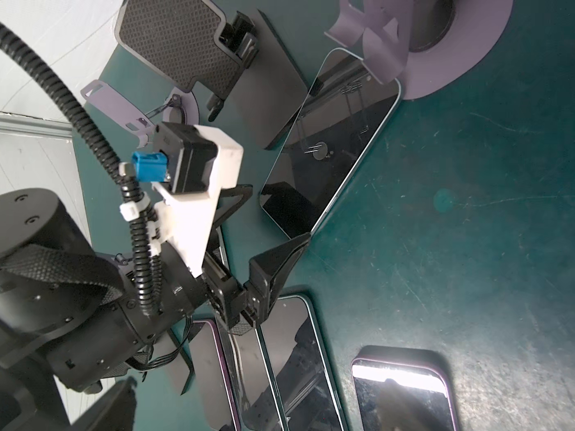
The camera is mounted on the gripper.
How much lateral travel brings the tool tip in line with the purple phone stand seen at (454, 55)? 0.129 m to the right
How far ahead of the fingertips, in the direction they point, is the purple phone stand seen at (454, 55)? Around 0.143 m
how far till the fingertips are even with the black stand seen at (173, 42) Around 0.191 m
Tell me whether the black stand seen at (173, 42) is above or below the gripper axis in the wrist view, and how far. 0.118 m up
What direction, left or right, puts the gripper in line with the black stand seen at (173, 42)? Left
Find the gripper-frame vertical offset from the pointing axis to the purple phone stand seen at (454, 55). 0.105 m up
